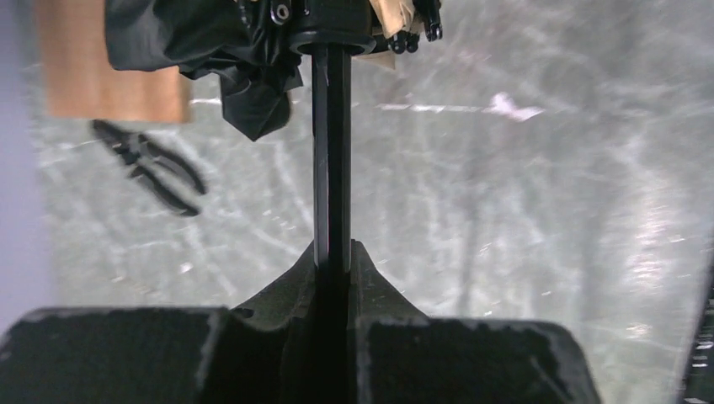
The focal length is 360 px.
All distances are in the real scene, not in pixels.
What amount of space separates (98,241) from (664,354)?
0.58 m

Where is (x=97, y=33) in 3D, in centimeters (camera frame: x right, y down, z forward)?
(-26.9, -17.8, 37.3)

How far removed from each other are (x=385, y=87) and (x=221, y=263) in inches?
9.68

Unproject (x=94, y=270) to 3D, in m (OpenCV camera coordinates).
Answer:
(-0.346, 0.088, 0.476)

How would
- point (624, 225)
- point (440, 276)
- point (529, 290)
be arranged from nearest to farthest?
1. point (624, 225)
2. point (529, 290)
3. point (440, 276)

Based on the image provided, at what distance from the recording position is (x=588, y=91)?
225mm

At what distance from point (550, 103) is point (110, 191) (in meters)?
0.47

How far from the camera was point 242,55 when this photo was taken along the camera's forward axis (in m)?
0.09

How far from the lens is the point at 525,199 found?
25.1 cm

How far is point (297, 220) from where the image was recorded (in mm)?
331

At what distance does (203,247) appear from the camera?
38.6 centimetres

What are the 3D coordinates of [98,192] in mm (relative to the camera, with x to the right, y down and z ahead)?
(-316, -15, 442)

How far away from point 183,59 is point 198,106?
11.77 inches

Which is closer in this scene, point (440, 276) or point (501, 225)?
point (501, 225)

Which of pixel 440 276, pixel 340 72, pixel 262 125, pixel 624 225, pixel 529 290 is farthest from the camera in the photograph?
pixel 440 276

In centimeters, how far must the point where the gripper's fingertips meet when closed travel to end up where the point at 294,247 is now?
19.7

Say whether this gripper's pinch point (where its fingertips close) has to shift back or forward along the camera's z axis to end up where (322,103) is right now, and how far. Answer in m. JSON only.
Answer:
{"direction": "back", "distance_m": 0.062}

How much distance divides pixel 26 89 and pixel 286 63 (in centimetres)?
55.8

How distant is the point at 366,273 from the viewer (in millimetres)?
102

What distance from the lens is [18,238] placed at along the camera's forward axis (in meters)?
0.48

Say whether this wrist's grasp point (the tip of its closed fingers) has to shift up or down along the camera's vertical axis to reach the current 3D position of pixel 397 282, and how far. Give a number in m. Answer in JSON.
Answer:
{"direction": "down", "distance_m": 0.047}

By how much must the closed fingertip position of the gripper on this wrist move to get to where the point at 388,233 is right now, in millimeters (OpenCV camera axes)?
(33, 6, 148)

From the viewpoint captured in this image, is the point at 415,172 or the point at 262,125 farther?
the point at 415,172

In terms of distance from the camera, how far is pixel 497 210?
0.26m

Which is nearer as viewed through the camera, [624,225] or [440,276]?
[624,225]

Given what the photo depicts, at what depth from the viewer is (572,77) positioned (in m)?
0.23

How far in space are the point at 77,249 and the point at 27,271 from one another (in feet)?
0.29
